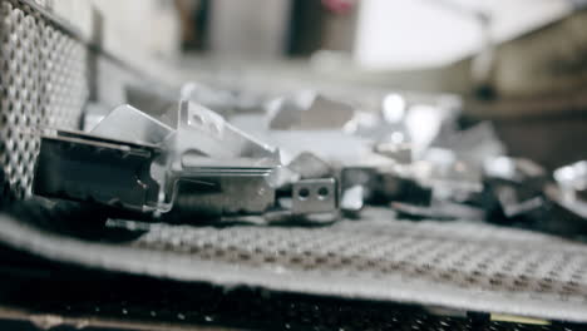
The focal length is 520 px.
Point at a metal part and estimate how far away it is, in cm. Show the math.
Location: (97, 171)
Edge pixels: (38, 161), (158, 184)
Size in pixels = sqrt((158 - 38)^2 + (184 - 161)^2) = 122 px
True size: about 5.0 cm
Depth = focal length * true size / size in pixels = 520 * 5.0 / 122 = 21.3 cm
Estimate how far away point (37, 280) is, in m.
0.19
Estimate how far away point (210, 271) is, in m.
0.19
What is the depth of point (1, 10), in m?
0.20
